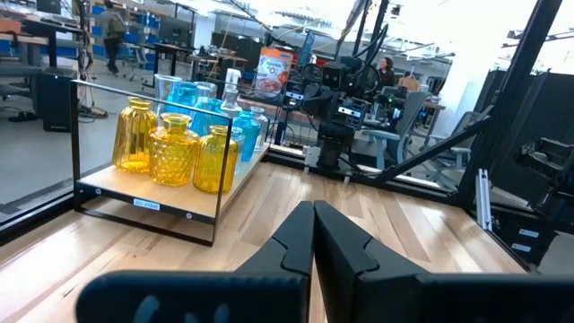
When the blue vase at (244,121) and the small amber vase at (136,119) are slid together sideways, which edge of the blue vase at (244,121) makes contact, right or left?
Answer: left
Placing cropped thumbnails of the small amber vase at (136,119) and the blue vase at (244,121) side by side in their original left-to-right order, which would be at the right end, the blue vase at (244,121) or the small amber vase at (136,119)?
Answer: the blue vase
